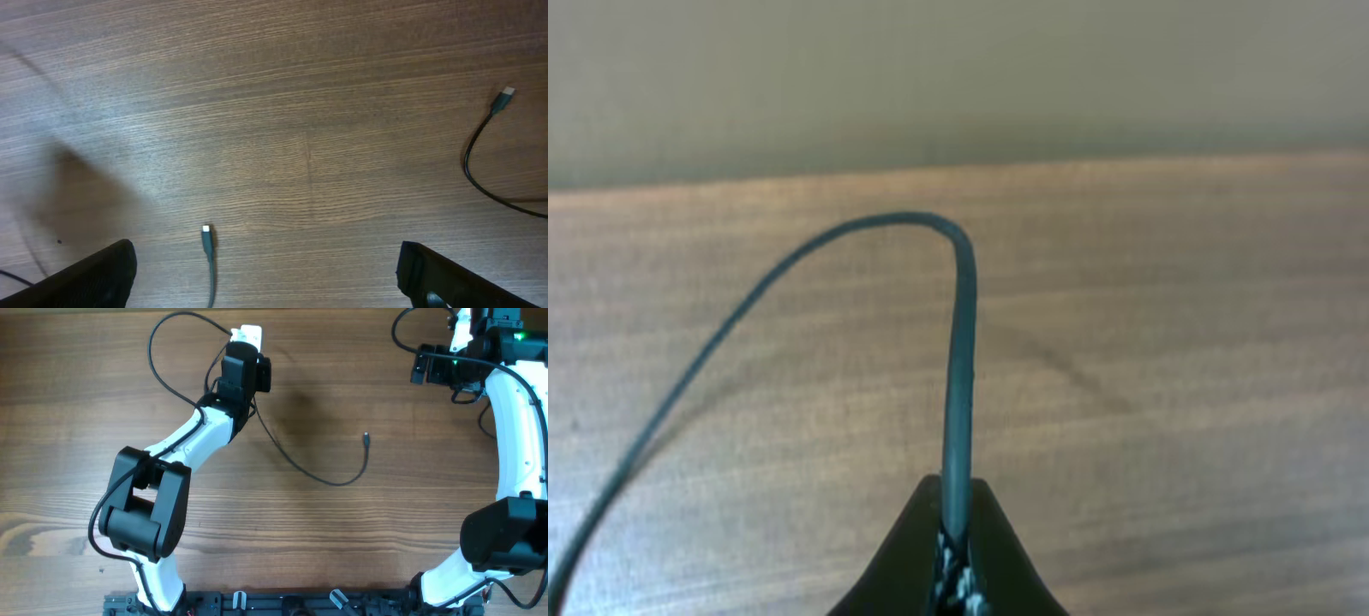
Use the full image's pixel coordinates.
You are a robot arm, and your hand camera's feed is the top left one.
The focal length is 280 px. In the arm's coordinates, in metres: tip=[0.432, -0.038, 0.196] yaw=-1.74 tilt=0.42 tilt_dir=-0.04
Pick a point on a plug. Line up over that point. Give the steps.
Plug: pixel (207, 231)
Where the gripper would land: (283, 183)
Offset right in the picture ~ -0.083 m
Offset up in the picture ~ -0.055 m
Picture right, in the arm's axes = (cos(yaw), sin(yaw)) = (cos(-1.74), sin(-1.74)) = (-0.168, -0.986)
Picture up, in the arm's axes = (-sin(yaw), cos(yaw)) = (0.986, -0.168)
Move = offset right * picture right + offset up * picture up = -0.083 * (-0.168, -0.986) + (-0.055) * (0.986, -0.168) = (-0.040, 0.091) m
Goal = tip + move = (0.432, -0.038) + (-0.040, 0.091) = (0.392, 0.053) m
Distance to move = sqrt((-0.040)**2 + 0.091**2) = 0.099 m
Lined up to begin with (within 0.02 m)? 0.099 >= 0.02, so no
